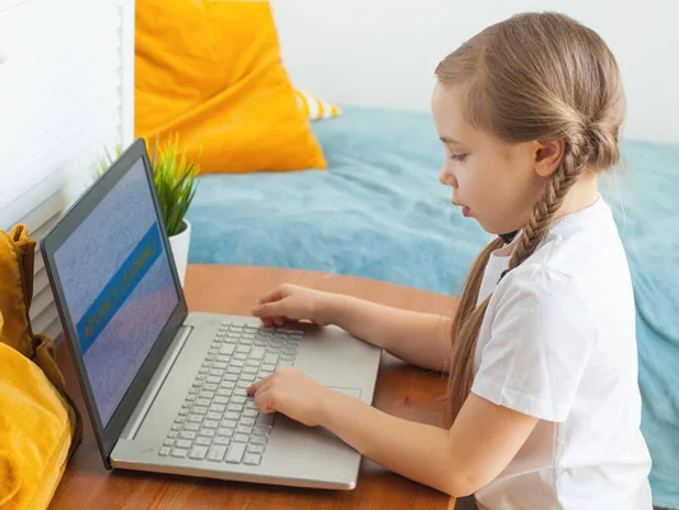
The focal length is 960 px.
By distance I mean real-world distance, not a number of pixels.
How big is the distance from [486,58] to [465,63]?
0.03 metres

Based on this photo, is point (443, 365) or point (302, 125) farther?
point (302, 125)

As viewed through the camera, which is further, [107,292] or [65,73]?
[65,73]

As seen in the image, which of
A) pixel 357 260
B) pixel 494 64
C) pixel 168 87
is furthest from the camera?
pixel 168 87

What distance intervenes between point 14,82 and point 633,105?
2074mm

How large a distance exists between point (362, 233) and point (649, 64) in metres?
1.20

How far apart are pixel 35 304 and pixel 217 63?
50.0 inches

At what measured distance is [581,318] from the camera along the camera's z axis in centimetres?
97

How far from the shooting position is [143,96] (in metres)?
2.20

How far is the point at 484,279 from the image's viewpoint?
119 centimetres

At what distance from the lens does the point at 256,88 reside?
2.33 metres

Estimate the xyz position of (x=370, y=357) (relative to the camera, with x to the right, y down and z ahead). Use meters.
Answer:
(0.04, 0.13, 1.18)

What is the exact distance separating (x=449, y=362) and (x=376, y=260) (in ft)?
2.33

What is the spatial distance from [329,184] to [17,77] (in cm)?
119

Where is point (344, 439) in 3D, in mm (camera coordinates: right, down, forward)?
(5, 190, 984)

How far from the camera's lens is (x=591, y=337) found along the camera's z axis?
97 centimetres

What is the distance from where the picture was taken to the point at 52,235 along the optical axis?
86cm

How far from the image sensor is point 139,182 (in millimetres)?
1143

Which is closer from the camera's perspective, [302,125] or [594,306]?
[594,306]

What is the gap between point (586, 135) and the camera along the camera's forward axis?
102 cm

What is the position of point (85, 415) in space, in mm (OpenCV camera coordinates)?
(-285, 180, 1072)

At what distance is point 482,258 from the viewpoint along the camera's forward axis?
3.99 ft

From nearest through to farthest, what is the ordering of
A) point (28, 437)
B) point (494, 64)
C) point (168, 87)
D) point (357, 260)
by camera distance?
point (28, 437) < point (494, 64) < point (357, 260) < point (168, 87)
